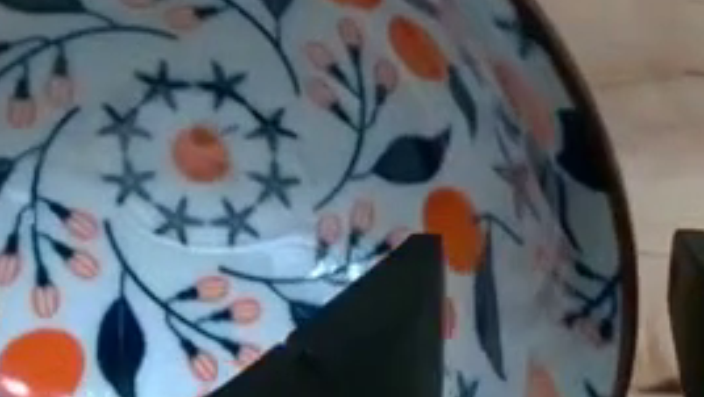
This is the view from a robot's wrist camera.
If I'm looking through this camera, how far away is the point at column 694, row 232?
Roughly 9.9 centimeters
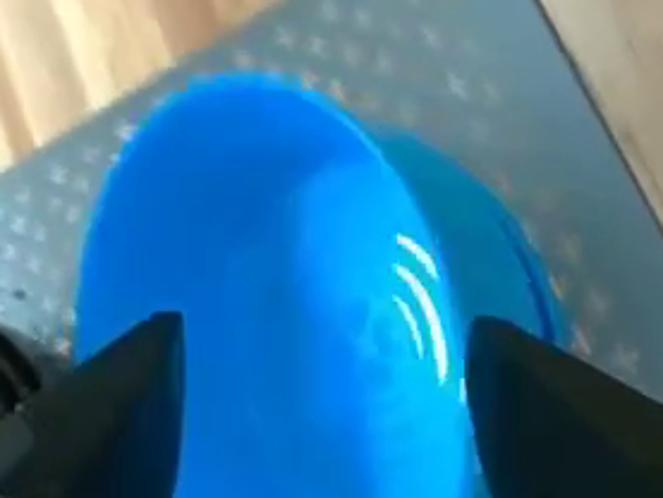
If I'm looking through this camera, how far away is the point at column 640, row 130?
Roughly 35.8 centimeters
